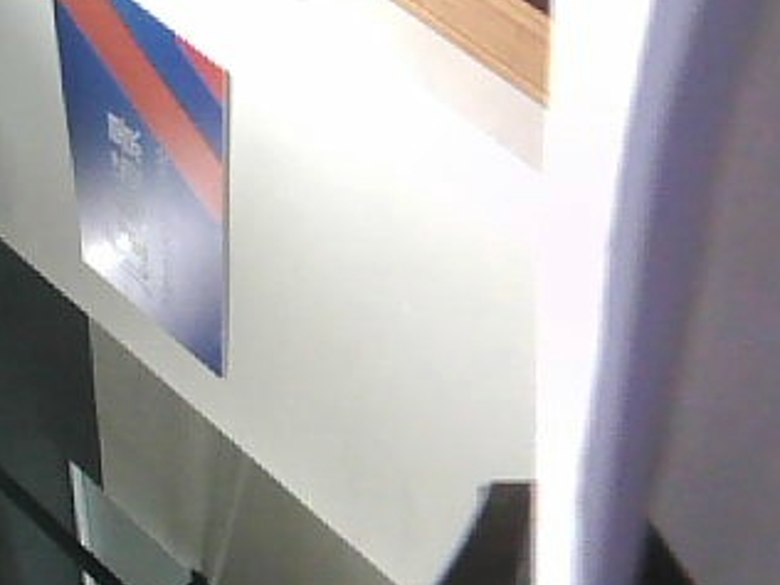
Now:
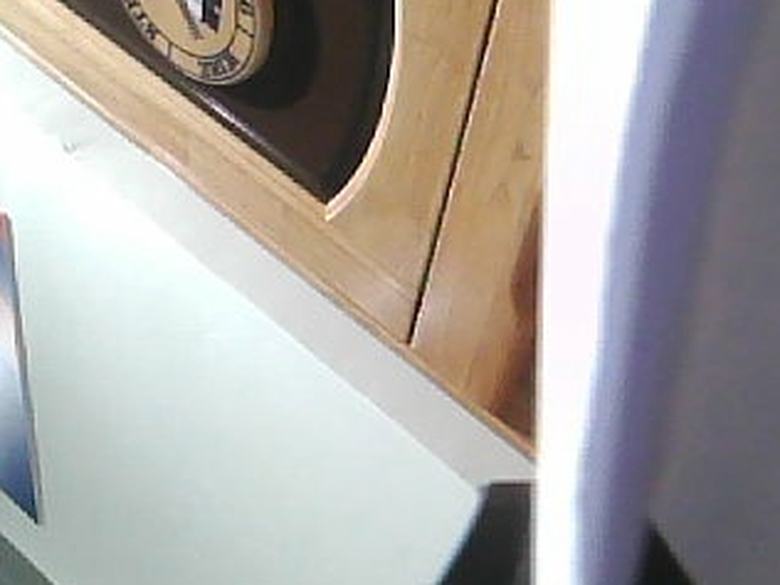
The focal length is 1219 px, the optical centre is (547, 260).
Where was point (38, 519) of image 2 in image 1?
[221, 372]
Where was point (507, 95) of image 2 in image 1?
out of view
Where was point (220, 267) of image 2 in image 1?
[446, 97]
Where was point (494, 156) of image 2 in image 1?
out of view
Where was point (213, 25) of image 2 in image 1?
out of view
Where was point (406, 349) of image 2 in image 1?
hidden
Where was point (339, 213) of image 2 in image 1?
hidden
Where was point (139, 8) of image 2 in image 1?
out of view
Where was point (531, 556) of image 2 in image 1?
on the gripper
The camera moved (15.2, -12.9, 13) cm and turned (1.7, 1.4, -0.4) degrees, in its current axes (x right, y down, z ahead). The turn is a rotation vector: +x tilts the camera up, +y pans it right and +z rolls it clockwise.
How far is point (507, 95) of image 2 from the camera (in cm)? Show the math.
Same point in image 1: out of view, so can't triangulate
Depth: about 73.6 cm
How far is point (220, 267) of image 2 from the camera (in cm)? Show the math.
Same point in image 1: (446, 97)
Lens distortion: small
With the camera's turn undone = (446, 97) rotated by (-1.7, -1.4, 0.4) degrees = (417, 133)
Disparity in x = 417 - 220 = 197 px
Pixels from centre = 417 - 547 = -130 px
Depth = (focal length * move right - pixels from centre * move ahead) / disparity = (1219 * 15.2 - (-130) * 13) / 197 = (18528.8 - (-1690)) / 197 = 20218.8 / 197 = 102.6 cm
